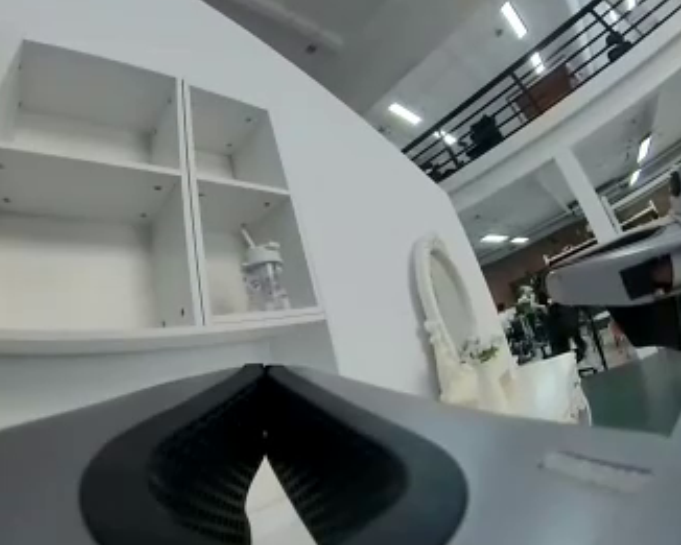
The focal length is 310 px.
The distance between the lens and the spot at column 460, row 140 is 4.51 m.
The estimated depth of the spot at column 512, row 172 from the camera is 3.78 m.
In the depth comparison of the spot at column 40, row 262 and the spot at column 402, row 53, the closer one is the spot at column 40, row 262.
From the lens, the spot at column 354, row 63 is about 4.76 m away.
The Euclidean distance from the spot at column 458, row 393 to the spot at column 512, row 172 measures 3.48 m.
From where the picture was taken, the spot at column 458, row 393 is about 1.26 m away.
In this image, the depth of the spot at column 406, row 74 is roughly 4.93 m.
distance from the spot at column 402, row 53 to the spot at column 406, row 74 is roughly 0.37 m
